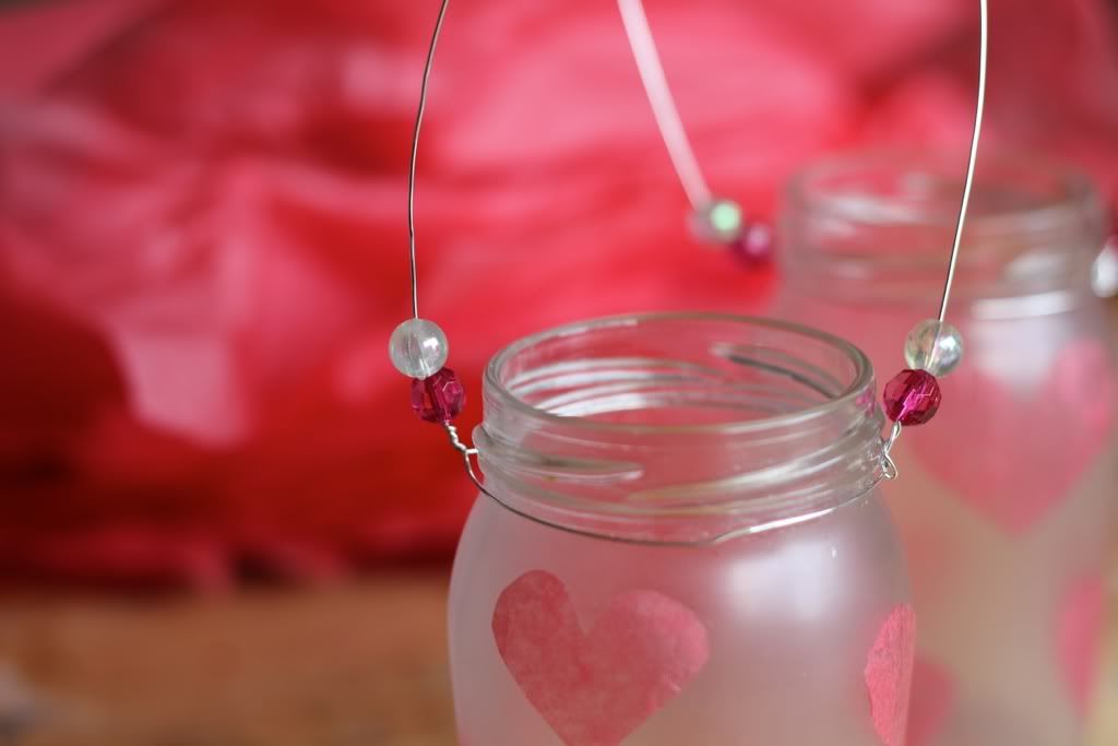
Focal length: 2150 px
Which is at a greater distance from the camera, the wire loop around jar neck at (x=678, y=428) or the pink paper heart at (x=1082, y=638)?
Answer: the pink paper heart
Distance from the pink paper heart at (x=1082, y=638) to the wire loop around jar neck at (x=678, y=428)? Round it.
Answer: 16 centimetres
Looking at this picture, how long is the wire loop around jar neck at (x=678, y=428)? Round it.
Answer: 7 centimetres
